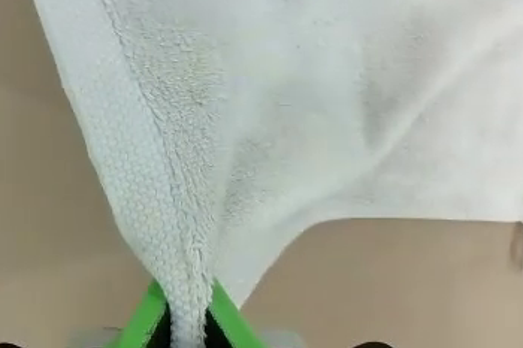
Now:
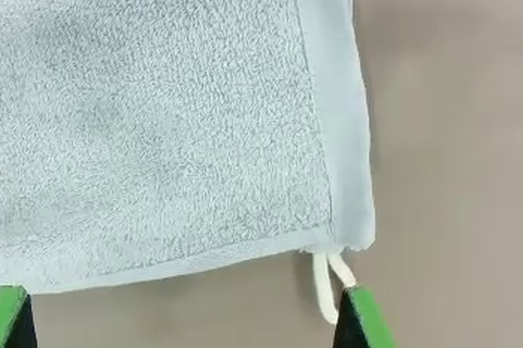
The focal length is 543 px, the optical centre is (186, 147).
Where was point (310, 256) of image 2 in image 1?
out of view
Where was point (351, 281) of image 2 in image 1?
out of view
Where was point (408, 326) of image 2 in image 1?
out of view
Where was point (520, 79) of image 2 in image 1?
out of view
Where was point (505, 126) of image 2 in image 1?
out of view
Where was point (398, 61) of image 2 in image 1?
out of view
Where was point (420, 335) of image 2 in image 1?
out of view
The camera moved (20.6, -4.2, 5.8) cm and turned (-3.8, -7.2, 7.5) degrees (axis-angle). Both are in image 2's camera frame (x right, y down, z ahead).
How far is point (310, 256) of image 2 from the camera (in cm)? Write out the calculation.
In image 1: out of view, so can't triangulate
Estimated depth ≈ 21.1 cm
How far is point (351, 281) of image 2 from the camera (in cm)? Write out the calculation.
In image 1: out of view, so can't triangulate
Estimated depth ≈ 21.4 cm
